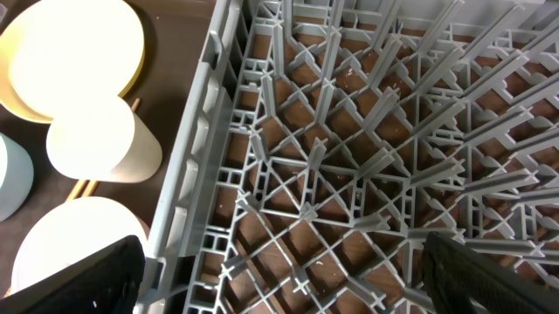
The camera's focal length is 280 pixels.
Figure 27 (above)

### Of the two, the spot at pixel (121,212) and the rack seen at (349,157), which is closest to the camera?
Going with the spot at pixel (121,212).

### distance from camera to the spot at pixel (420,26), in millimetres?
Around 346 millimetres.

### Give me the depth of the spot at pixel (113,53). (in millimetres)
354 millimetres or so.

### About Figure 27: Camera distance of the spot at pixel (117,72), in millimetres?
Estimated at 346 millimetres.

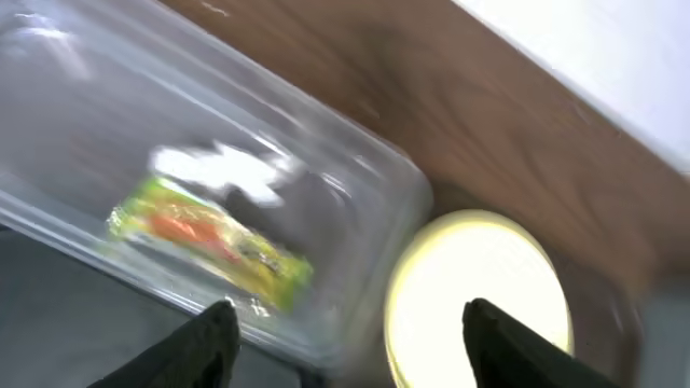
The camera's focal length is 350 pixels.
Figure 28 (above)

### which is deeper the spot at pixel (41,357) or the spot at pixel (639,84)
The spot at pixel (639,84).

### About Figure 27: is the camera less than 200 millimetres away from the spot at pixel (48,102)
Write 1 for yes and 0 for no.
0

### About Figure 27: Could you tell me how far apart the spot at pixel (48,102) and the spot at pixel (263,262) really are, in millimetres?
That's roughly 320 millimetres.

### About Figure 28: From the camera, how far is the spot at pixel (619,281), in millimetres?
Looks like 371 millimetres.

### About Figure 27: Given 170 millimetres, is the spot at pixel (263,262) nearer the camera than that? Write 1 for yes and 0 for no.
0

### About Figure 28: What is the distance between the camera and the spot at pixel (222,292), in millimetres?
Estimated at 266 millimetres.

